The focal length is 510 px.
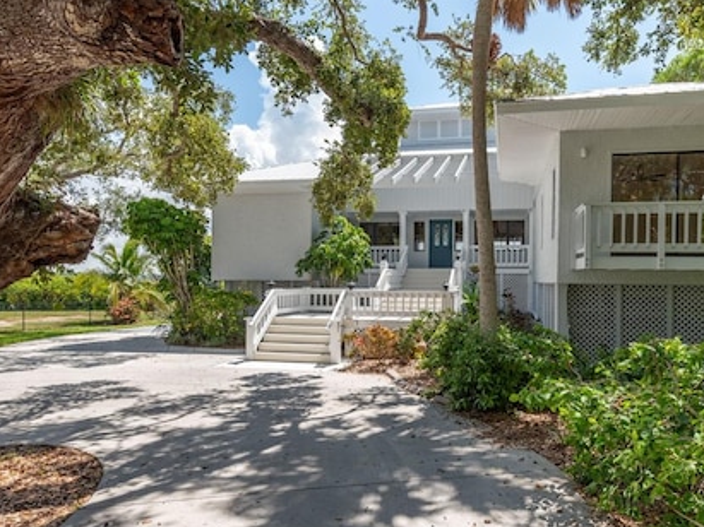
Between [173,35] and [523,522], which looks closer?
[173,35]

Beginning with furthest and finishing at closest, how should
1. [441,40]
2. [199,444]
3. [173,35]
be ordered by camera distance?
[441,40]
[199,444]
[173,35]

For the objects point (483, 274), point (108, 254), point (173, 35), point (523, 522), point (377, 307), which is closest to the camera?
point (173, 35)

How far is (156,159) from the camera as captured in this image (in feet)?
43.5

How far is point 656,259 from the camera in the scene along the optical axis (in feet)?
27.3

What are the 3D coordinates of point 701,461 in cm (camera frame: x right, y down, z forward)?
(249, 141, 342)

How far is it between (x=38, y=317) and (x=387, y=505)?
27.1 m

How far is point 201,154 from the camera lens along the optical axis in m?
12.5

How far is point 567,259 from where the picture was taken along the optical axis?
9.80 m

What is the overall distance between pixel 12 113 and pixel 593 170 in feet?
30.4

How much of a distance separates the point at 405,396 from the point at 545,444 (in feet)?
10.4

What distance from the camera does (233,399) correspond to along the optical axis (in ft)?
30.4

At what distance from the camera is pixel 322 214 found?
43.8 ft

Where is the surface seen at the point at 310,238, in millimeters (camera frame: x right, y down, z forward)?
(-1449, -951, 19279)

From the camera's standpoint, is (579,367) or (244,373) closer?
(579,367)

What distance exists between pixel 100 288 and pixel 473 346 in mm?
21466

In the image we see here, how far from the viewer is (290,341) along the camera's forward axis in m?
13.5

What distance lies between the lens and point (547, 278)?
11.4m

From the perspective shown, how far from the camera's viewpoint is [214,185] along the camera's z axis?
15.2 metres

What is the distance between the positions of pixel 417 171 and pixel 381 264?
4.09 m

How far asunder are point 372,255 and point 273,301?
20.5ft

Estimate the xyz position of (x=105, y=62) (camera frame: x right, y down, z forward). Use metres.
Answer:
(-1.57, -1.30, 3.43)

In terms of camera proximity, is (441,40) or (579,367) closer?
(579,367)
